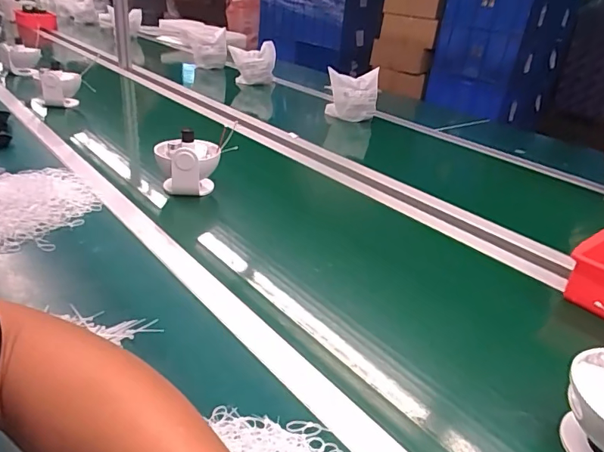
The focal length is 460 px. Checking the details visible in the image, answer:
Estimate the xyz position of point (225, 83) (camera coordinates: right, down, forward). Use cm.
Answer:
(-32.0, -60.0, 194.1)

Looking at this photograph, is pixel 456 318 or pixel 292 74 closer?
pixel 456 318

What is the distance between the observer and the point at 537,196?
1192 millimetres

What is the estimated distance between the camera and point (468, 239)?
79.9cm

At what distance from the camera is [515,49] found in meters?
2.506

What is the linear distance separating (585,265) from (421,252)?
244mm

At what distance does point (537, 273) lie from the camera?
71.7cm

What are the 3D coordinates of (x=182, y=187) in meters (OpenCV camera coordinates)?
(-0.213, -0.068, 0.827)

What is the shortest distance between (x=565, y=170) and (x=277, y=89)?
3.444 ft

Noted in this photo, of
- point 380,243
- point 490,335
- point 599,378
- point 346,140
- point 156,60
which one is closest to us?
point 599,378

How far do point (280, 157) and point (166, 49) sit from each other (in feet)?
5.582

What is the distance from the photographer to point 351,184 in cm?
98.4

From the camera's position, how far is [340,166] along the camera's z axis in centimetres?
106.0

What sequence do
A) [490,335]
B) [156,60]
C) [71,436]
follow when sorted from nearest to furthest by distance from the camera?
[71,436], [490,335], [156,60]

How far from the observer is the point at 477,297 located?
0.724 metres

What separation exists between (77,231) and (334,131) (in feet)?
2.950

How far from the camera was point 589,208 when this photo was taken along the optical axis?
1.140 meters

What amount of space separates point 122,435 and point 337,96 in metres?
1.235

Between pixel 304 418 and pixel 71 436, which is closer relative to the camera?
pixel 71 436

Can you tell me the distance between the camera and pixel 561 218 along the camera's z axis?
46.40 inches

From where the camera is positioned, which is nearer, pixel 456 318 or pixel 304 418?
pixel 304 418

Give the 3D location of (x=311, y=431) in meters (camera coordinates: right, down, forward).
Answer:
(0.009, 0.187, 0.419)
